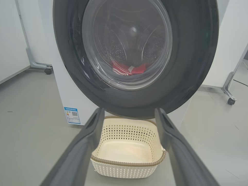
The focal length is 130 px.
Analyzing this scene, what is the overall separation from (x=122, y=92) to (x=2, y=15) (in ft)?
3.532

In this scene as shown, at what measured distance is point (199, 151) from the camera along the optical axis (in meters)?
0.587

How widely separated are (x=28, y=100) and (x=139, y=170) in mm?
868

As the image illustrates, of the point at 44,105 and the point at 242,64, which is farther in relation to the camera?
the point at 242,64

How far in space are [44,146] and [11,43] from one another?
899 mm

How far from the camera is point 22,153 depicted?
1.771 feet

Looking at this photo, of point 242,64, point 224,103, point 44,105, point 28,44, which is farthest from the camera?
point 242,64

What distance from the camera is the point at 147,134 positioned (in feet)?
1.900

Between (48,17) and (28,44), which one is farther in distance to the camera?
(28,44)

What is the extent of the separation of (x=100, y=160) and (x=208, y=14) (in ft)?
1.445

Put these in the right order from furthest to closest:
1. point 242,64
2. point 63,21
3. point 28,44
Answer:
point 242,64, point 28,44, point 63,21

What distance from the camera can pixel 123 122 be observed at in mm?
578

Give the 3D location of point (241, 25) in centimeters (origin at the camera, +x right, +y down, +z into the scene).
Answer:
(81.5, -47.0, 80.9)

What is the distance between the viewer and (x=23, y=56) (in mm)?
1133

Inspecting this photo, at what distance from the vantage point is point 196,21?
9.66 inches

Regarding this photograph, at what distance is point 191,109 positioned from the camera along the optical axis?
88.6 centimetres

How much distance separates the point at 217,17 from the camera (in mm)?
220

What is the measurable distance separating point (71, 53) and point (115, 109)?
0.244 metres

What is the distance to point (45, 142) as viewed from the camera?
0.597 meters

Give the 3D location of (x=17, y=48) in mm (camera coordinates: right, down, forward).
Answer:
(-866, -360, 1057)

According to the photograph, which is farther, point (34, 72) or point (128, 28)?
point (34, 72)

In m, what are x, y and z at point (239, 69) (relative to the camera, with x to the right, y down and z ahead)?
(1.787, -0.363, 1.807)

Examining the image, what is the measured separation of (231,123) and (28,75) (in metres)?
1.680
